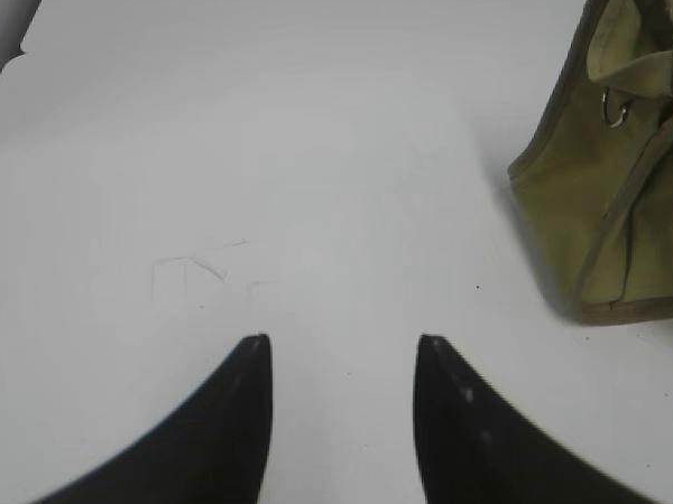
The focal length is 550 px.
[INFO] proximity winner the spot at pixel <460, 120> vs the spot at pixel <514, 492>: The spot at pixel <514, 492>
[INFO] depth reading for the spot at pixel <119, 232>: 45.0 centimetres
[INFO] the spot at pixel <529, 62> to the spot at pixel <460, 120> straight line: 13.5 centimetres
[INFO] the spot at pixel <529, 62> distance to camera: 60.3 centimetres
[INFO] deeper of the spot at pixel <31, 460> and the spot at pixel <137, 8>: The spot at pixel <137, 8>
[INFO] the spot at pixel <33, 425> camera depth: 35.1 centimetres
